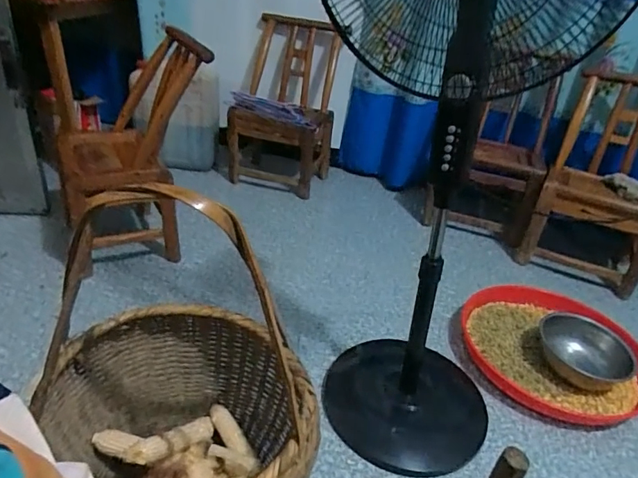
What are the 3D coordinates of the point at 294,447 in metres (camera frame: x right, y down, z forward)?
(-0.032, 0.268, 0.608)

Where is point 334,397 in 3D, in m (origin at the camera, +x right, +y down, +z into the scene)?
(0.039, 0.401, 1.190)

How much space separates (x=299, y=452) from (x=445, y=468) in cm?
43.0

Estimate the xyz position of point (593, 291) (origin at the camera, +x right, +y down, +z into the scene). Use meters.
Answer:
(0.848, 0.162, 1.461)

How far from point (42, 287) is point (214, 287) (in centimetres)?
43.0

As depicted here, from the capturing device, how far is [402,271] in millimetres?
1460

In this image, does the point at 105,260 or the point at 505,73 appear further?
the point at 105,260

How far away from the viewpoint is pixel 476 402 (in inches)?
42.81

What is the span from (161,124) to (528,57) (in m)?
0.987

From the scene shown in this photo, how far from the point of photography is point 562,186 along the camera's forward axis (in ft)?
4.778

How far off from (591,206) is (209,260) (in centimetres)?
115.5

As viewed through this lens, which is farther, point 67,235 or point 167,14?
point 167,14

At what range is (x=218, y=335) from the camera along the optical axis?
2.834ft

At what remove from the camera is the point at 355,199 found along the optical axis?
5.962 ft

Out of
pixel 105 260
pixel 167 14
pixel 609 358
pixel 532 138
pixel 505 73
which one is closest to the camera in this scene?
pixel 505 73

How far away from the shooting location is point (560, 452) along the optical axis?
0.981 metres

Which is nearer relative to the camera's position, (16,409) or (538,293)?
(16,409)

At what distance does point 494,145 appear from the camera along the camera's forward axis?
5.552 ft

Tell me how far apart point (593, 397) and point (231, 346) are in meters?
0.826

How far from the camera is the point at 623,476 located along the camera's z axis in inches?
37.22

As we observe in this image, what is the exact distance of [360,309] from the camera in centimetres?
130.1

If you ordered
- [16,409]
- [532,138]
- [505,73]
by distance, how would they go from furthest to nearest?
[532,138] → [505,73] → [16,409]

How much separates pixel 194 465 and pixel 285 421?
16.5 cm
